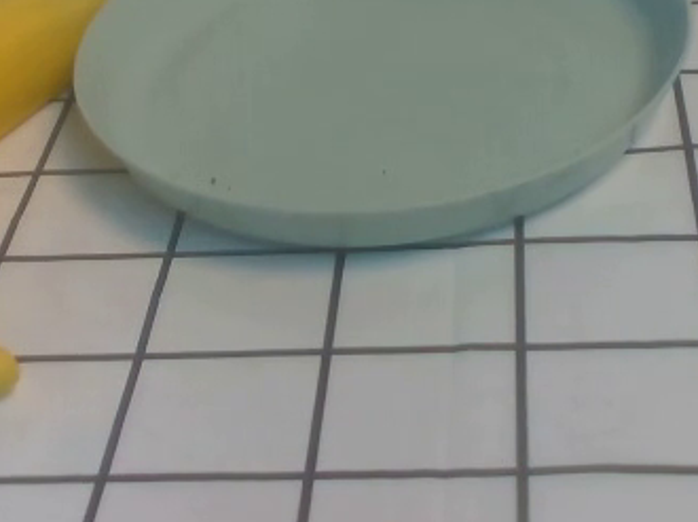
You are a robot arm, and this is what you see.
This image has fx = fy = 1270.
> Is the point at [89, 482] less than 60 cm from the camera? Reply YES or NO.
YES
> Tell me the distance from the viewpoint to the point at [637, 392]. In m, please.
Around 0.298 m.
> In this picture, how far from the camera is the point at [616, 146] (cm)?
Close to 35.0 cm.
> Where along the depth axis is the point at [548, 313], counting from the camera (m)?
I'd estimate 0.321 m.
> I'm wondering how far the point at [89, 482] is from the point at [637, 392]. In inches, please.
Somewhere around 5.1 in.
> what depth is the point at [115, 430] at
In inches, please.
Depth: 12.0 in.
